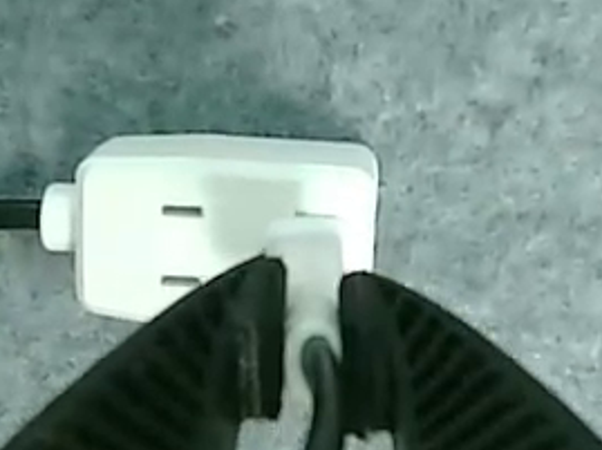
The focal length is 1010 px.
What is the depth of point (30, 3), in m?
0.175
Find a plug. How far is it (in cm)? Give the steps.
Pixel: (162, 209)
Edge pixels: (41, 228), (374, 228)
Size in the image = 374 − 41 = 333 px
Actual size ≈ 5.4 cm
Depth = focal length × actual size ÷ size in the image = 1010 × 5.4 ÷ 333 = 16.4 cm
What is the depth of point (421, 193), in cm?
18.1
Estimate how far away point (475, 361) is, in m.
0.110
